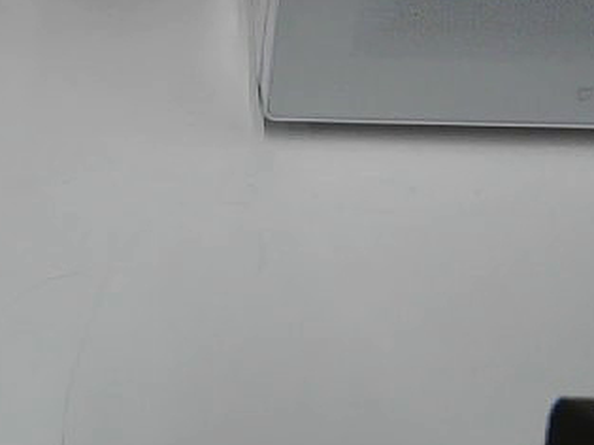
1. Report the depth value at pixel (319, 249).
19.3 inches
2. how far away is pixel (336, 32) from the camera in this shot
19.5 inches
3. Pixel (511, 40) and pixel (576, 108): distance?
2.6 inches
